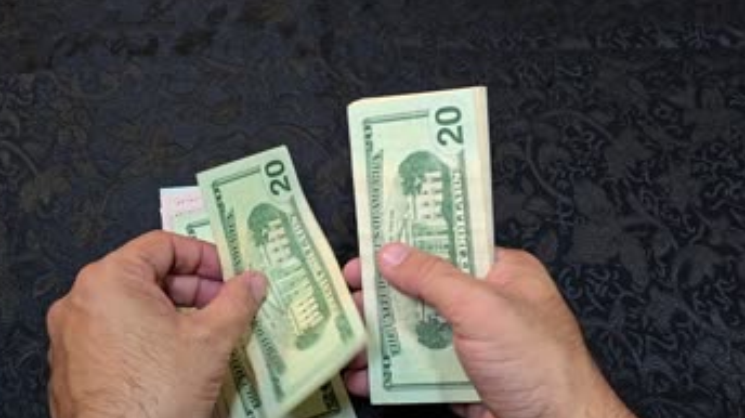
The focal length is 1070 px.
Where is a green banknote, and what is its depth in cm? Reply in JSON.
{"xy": [427, 217], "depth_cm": 53.2}
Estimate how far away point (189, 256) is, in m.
0.53
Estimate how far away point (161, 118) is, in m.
0.61
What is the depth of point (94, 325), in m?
0.49
